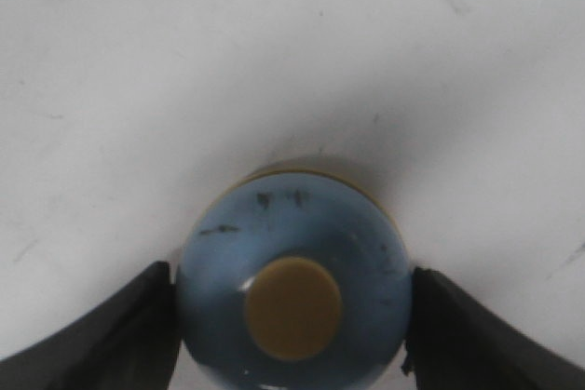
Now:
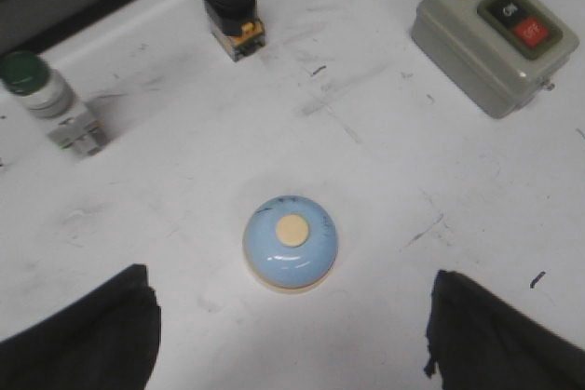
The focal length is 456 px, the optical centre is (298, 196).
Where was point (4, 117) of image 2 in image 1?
out of view
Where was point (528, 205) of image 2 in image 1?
out of view
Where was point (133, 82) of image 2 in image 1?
out of view
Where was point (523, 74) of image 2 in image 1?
out of view
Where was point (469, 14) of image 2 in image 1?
out of view
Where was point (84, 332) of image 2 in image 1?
on the gripper
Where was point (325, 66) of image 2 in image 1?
out of view
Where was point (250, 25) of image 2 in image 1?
out of view
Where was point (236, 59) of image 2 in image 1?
out of view
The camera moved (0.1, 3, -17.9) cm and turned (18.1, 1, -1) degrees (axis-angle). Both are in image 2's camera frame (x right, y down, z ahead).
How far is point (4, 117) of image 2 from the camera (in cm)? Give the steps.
Match in image 1: out of view, so can't triangulate
Depth by eye ≈ 32.4 cm
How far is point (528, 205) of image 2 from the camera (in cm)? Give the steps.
Match in image 1: out of view, so can't triangulate
Depth by eye ≈ 31.9 cm
